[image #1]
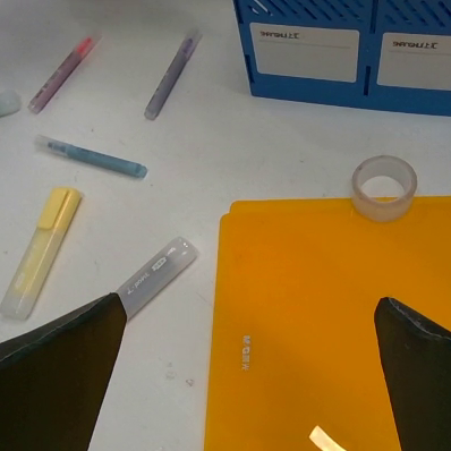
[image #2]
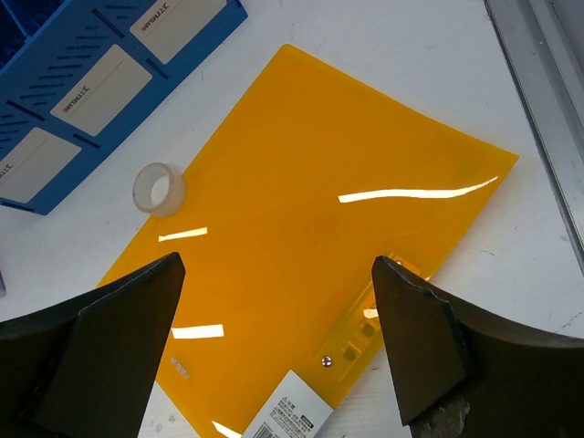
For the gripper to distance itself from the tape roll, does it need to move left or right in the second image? Right.
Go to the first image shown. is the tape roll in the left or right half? Right.
